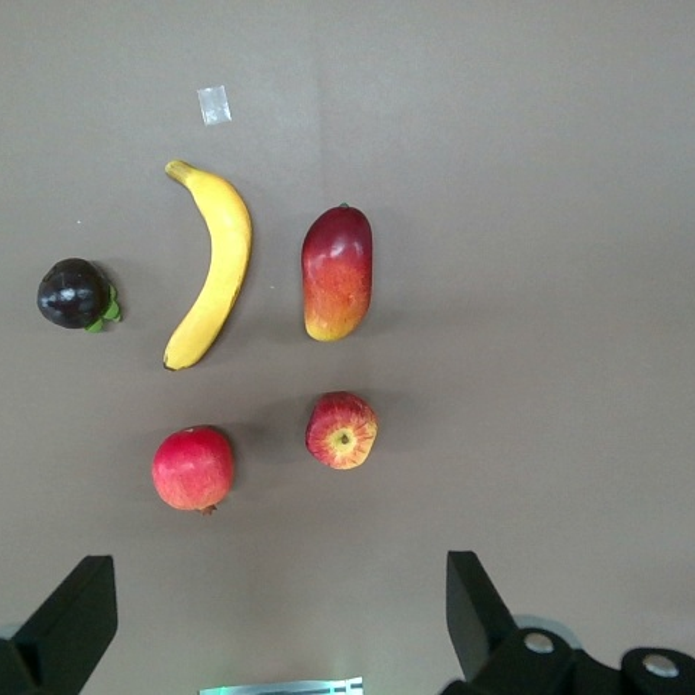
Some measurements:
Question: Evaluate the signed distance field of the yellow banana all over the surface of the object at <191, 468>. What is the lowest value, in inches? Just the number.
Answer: 2

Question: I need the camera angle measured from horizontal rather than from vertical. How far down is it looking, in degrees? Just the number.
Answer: 74

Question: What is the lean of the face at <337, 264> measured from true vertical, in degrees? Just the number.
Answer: 86

